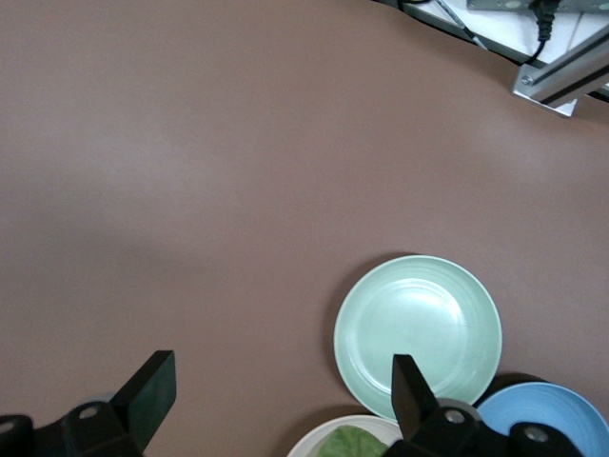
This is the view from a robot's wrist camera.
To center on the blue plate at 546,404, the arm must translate right.
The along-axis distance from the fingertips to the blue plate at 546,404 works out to 26.1 cm.
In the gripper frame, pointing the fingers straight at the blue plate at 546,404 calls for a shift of 29.6 cm to the right and 16.7 cm down.
